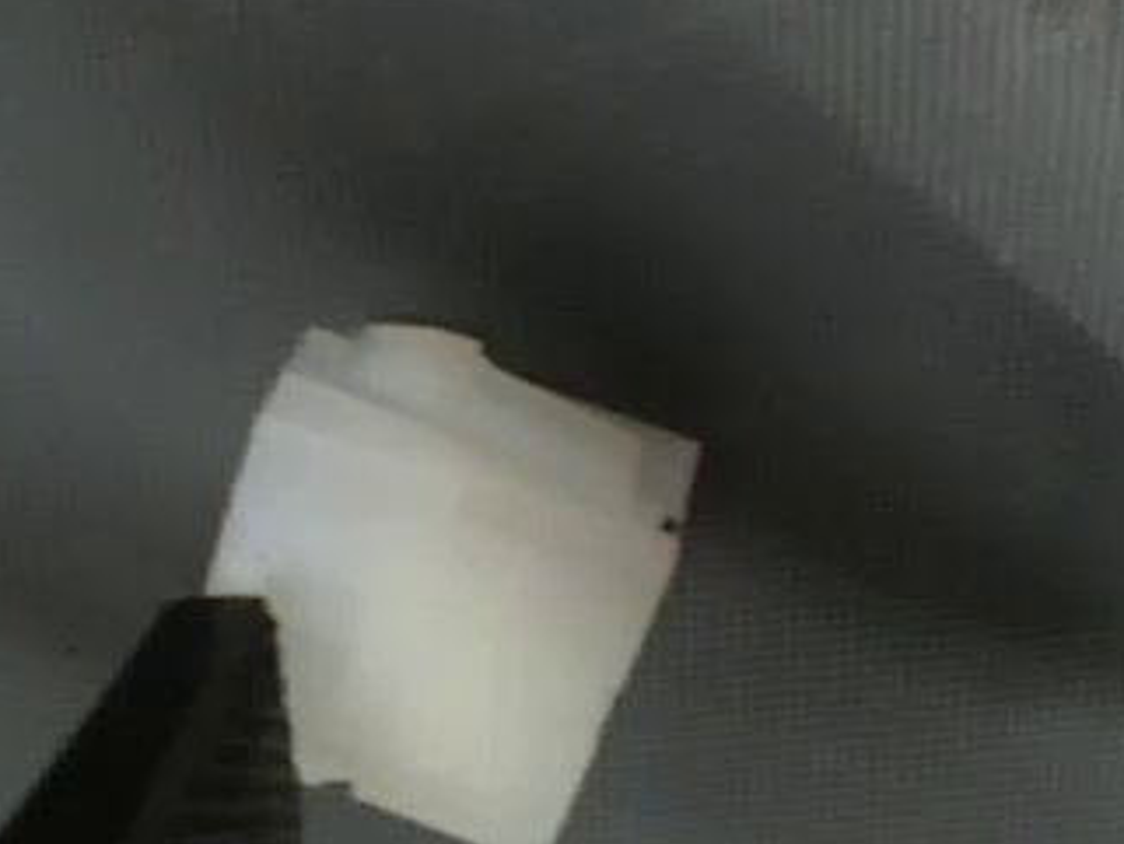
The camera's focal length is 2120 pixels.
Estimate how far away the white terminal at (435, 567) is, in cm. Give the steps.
Real span ≈ 2.6 cm
Edges: (344, 783), (514, 380)
Apparent span = √((514 - 344)² + (783 - 380)²) = 437 px
Depth = focal length × real span / apparent span = 2120 × 2.6 / 437 = 12.6 cm
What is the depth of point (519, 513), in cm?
11.7
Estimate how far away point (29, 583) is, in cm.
13.3
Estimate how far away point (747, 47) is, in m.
0.112
